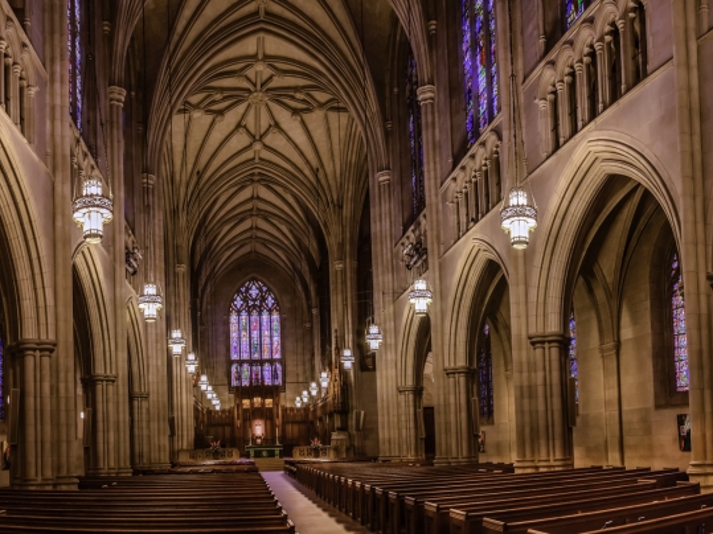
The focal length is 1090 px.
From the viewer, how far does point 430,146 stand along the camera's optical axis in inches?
1336

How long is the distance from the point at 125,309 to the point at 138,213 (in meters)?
8.54

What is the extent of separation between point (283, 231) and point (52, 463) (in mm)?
48503

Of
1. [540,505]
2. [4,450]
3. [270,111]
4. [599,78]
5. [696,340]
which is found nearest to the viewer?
[540,505]

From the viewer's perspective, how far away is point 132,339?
36.9 metres

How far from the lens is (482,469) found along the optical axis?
24248 mm

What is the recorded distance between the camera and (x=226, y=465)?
45.1 metres

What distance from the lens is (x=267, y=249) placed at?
74.6m

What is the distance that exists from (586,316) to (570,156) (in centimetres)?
840

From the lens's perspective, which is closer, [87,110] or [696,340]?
[696,340]

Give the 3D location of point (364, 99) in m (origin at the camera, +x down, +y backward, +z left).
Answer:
(-6.43, -42.01, -0.31)

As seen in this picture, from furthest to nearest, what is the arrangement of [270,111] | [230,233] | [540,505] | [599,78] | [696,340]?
1. [230,233]
2. [270,111]
3. [599,78]
4. [696,340]
5. [540,505]

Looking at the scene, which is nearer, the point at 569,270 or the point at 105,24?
the point at 569,270

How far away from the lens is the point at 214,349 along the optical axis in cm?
7512

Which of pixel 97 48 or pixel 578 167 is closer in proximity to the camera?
pixel 578 167

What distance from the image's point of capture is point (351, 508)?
797 inches

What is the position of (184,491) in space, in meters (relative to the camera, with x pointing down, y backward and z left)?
(3.33, -16.30, 2.55)

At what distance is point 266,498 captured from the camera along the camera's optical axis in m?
12.9

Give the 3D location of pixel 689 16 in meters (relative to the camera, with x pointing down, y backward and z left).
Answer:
(-4.03, -17.39, -5.36)

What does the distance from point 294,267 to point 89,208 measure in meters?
54.1

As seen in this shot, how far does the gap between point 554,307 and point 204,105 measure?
96.7ft

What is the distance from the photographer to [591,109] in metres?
21.6

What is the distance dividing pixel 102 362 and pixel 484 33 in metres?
13.4
